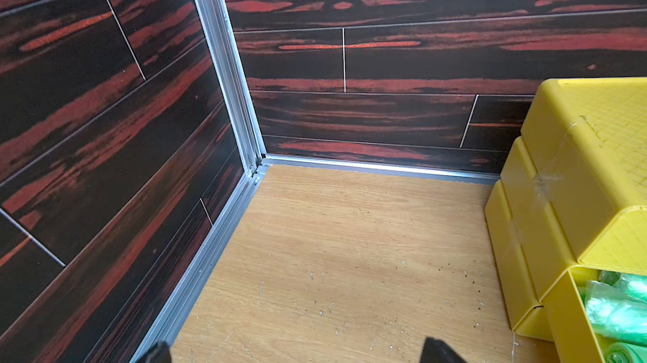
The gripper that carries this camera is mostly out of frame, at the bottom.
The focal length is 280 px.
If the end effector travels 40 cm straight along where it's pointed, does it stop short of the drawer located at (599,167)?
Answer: Nope
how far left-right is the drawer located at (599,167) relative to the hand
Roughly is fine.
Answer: Looks like 26 cm to the right.
